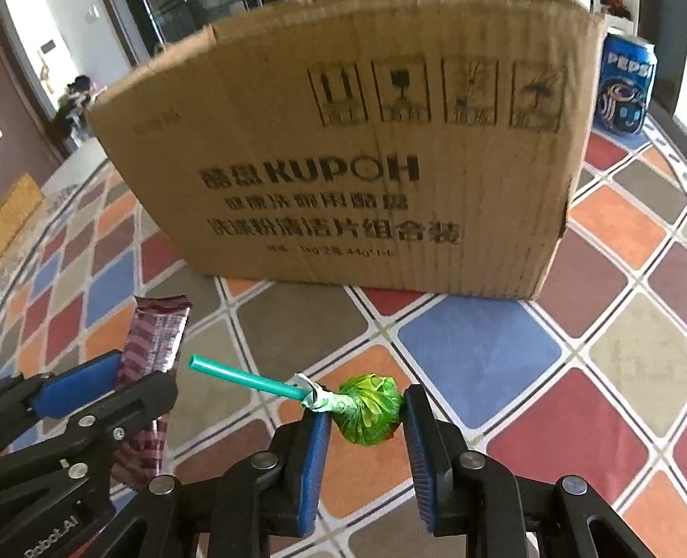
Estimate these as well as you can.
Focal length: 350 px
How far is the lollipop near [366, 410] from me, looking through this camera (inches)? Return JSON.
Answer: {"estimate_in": 4.2}
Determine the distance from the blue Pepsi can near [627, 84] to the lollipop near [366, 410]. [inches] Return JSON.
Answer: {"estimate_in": 14.5}
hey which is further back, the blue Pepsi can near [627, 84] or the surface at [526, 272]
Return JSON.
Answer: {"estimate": "blue Pepsi can near [627, 84]"}
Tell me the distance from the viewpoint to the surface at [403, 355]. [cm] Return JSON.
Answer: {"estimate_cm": 17.3}
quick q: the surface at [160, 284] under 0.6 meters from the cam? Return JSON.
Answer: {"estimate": true}
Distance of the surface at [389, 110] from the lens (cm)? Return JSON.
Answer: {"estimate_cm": 10.6}
